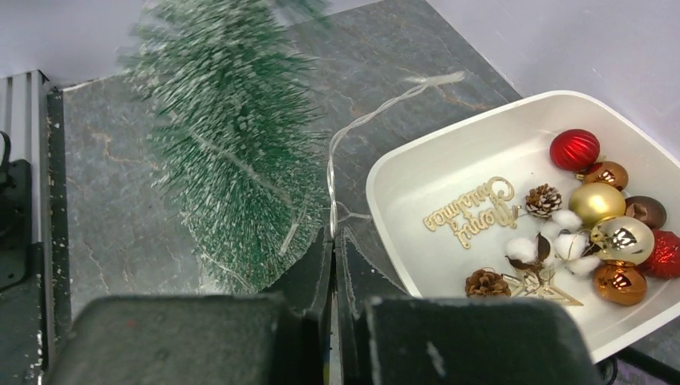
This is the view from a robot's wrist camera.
Input: How far into the scene is pixel column 166, row 322, counting from the camera? Round it.
Output: 3 centimeters
Input: what depth is pixel column 283, row 365 at
Round it.
Output: 4 centimeters
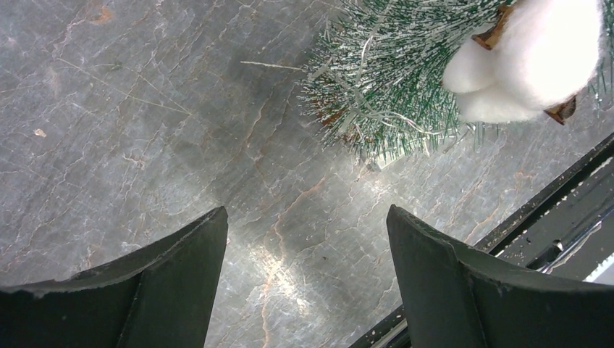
Input: How far into the scene is pixel column 506, row 57, counting from the camera? Round it.
Output: 9 centimeters
Input: what depth is pixel column 170, row 83 at
Round it.
Output: 31 centimeters
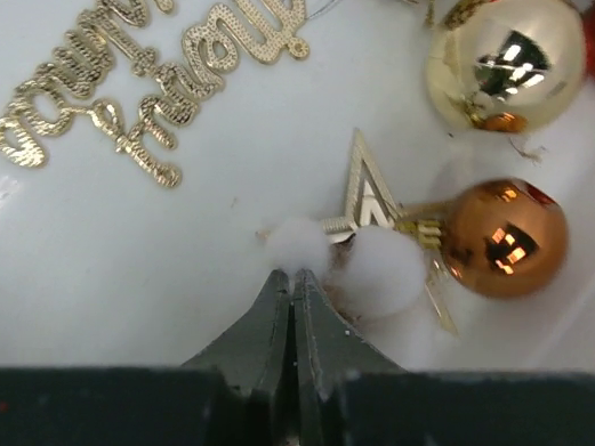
Input: How far into the scene is pixel column 516, row 91, counting from the camera? Round it.
Output: 17 centimeters
Input: what depth is pixel column 444, row 333 at
Round it.
Output: 21 centimeters
